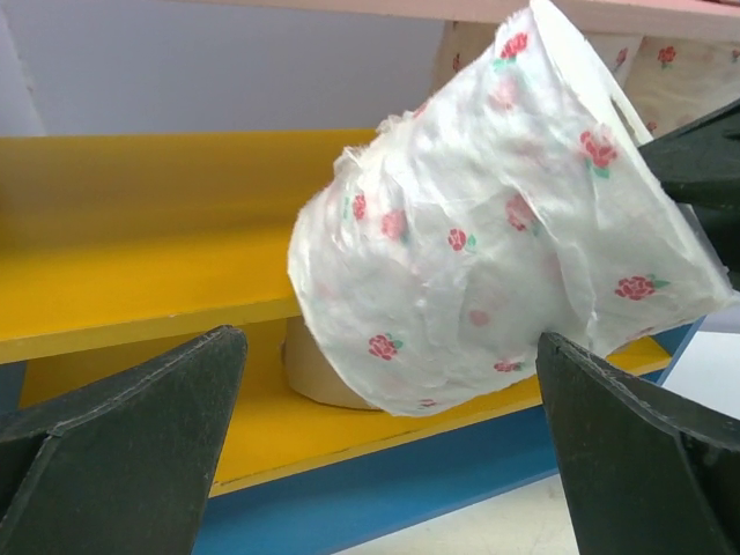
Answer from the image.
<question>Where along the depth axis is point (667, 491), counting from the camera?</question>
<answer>approx. 0.072 m</answer>
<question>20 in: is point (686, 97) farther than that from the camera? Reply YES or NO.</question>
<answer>NO</answer>
